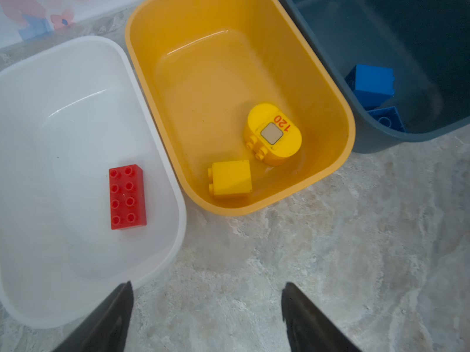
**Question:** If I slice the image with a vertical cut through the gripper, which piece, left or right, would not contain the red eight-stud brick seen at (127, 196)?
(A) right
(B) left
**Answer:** A

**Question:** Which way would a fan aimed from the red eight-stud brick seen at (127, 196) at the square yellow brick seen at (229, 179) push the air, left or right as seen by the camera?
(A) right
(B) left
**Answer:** A

